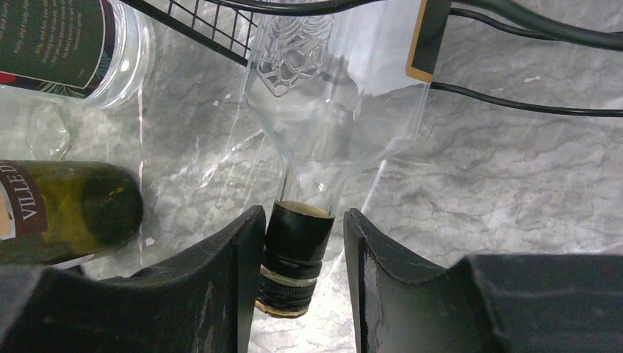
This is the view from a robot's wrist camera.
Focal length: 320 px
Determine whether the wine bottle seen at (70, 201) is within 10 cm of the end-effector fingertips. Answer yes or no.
No
